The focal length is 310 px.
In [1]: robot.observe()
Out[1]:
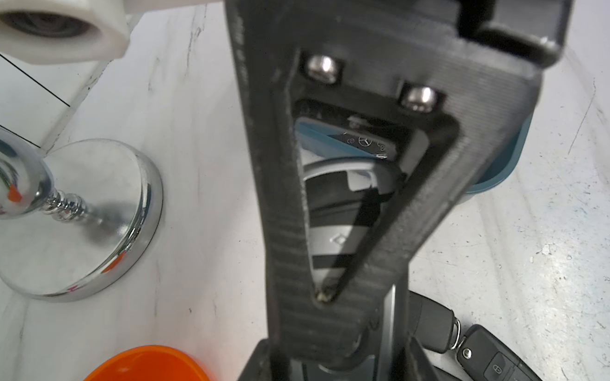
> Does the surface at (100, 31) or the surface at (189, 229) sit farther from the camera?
the surface at (189, 229)
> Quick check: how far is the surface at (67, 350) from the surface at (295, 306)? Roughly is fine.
303 millimeters
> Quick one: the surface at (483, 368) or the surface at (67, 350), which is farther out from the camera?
the surface at (67, 350)
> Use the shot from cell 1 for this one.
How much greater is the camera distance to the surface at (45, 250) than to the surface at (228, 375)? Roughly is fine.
38 millimeters
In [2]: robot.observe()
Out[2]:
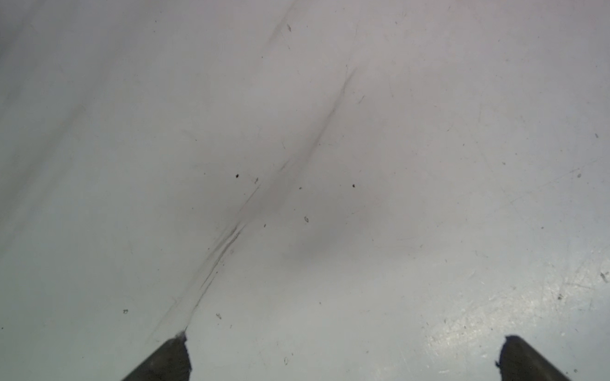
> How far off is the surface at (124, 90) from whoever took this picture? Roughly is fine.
184 millimeters
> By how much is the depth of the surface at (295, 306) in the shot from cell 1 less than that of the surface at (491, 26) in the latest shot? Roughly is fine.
81 millimeters
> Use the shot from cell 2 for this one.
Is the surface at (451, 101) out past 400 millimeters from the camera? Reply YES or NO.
NO
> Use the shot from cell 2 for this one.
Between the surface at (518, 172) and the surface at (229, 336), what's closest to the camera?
the surface at (518, 172)
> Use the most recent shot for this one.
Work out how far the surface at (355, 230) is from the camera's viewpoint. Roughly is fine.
168 millimeters
